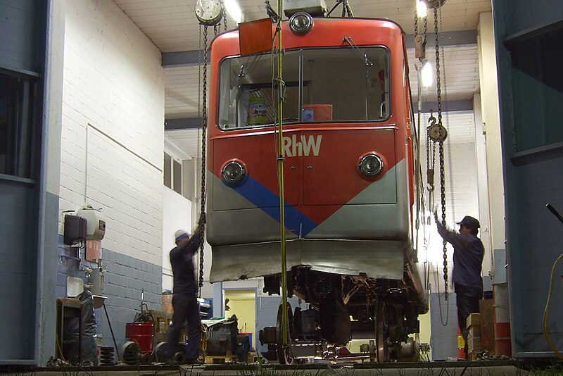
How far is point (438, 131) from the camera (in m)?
9.91
